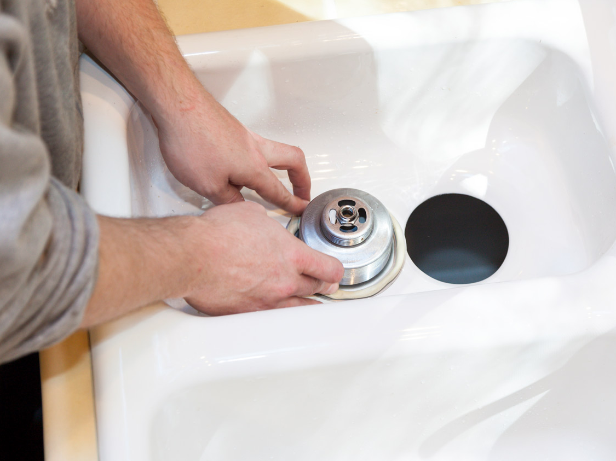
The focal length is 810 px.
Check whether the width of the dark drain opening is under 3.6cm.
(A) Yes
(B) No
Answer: (B) No
